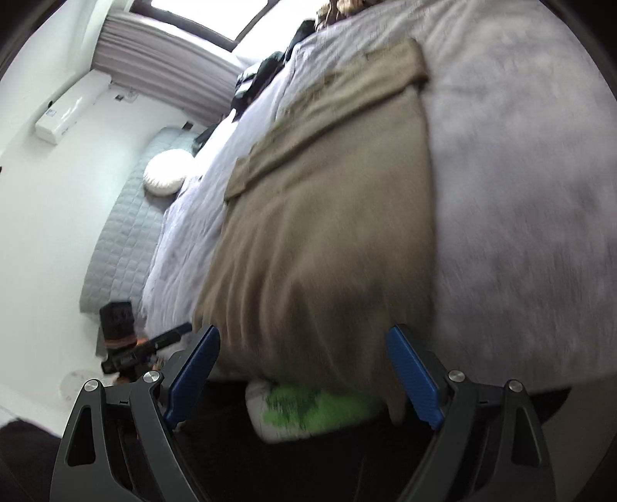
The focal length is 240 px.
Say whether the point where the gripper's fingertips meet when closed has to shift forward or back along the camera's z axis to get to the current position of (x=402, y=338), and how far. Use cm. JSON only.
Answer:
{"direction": "back", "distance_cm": 3.5}

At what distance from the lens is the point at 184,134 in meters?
1.593

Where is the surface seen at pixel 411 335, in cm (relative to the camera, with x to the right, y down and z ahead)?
(4.8, 3.2, 9.4)

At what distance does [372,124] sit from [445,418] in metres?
0.241

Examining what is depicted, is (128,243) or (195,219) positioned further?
(128,243)

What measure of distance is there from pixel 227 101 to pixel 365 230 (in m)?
2.327

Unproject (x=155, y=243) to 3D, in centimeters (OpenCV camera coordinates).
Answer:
(-91.8, -13.1, 126.7)

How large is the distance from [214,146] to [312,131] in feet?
3.314

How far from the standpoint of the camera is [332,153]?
235mm

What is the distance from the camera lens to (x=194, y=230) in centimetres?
63.7

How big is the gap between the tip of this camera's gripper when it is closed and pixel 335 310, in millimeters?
24

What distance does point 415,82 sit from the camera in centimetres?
17.0

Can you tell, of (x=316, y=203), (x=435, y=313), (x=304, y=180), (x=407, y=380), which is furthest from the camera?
(x=304, y=180)

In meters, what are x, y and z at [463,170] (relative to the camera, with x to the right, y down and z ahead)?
(0.092, -0.053, 0.105)

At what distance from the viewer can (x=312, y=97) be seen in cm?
36.1

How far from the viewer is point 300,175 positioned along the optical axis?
0.898ft

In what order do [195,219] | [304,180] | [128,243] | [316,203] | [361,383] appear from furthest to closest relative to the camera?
[128,243] → [195,219] → [304,180] → [316,203] → [361,383]

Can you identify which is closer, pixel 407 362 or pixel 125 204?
pixel 407 362

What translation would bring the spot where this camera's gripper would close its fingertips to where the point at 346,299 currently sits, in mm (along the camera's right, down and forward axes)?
(25, -16, 9)

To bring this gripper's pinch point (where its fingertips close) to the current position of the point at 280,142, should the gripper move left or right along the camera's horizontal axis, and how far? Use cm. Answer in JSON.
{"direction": "left", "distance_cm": 4.1}

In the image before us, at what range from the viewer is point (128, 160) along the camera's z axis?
1.454m

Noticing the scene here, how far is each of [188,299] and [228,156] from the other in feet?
1.473

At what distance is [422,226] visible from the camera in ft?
0.381

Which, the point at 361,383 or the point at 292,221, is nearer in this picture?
the point at 361,383

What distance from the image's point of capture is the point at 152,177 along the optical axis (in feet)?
4.134

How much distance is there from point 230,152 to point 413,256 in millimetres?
689

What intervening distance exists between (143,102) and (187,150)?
1035mm
